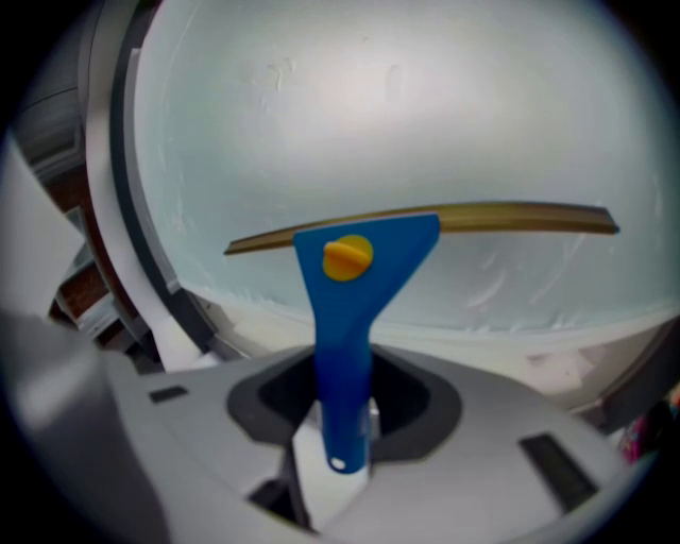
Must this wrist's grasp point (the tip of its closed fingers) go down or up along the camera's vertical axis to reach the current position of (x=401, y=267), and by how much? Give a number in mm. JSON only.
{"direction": "up", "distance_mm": 53}

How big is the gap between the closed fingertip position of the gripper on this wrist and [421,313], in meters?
0.080

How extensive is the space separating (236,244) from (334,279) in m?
0.151

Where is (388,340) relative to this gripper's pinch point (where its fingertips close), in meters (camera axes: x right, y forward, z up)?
(0.056, 0.054, -0.026)

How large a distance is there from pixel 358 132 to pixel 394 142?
23mm

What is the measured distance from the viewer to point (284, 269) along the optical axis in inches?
6.56

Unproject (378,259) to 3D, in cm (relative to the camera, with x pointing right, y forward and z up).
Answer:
(2.1, 9.1, 0.5)

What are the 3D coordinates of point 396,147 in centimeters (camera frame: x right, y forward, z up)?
(3.1, 7.6, 7.0)

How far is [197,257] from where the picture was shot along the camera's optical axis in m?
0.270

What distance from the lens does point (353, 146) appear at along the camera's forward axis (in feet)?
0.276

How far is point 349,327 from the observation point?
0.089 m

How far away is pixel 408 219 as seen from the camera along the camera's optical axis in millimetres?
89

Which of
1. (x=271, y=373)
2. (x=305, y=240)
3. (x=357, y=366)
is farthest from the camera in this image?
(x=305, y=240)

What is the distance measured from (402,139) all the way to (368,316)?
10.3 centimetres

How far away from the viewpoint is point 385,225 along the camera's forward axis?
0.092 m

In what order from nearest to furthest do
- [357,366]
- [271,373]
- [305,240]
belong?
[271,373] → [357,366] → [305,240]

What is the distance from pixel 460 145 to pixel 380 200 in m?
0.058

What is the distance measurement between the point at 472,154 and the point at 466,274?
78 mm

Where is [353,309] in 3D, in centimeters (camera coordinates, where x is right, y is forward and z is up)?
(0.6, 9.0, -2.4)

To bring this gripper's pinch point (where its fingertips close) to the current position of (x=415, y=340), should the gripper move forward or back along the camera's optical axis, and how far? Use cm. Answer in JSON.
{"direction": "forward", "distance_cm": 4.0}

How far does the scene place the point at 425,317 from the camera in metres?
0.129

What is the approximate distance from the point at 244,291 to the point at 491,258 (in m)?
0.306

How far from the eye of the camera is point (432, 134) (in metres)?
0.065

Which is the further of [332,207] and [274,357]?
[332,207]

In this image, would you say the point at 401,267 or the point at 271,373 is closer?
the point at 271,373

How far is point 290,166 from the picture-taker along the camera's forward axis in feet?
0.345

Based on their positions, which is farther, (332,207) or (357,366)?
(332,207)
